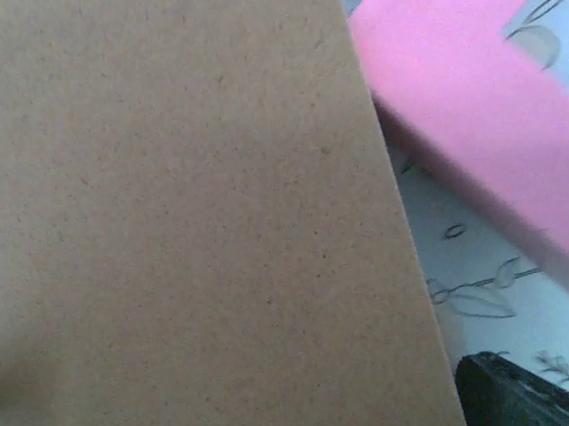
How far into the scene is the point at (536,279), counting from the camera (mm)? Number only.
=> 105
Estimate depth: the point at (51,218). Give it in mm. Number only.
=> 93
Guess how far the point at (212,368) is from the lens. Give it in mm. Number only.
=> 90
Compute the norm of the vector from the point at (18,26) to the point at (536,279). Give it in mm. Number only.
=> 113
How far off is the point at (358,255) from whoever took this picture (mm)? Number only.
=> 87
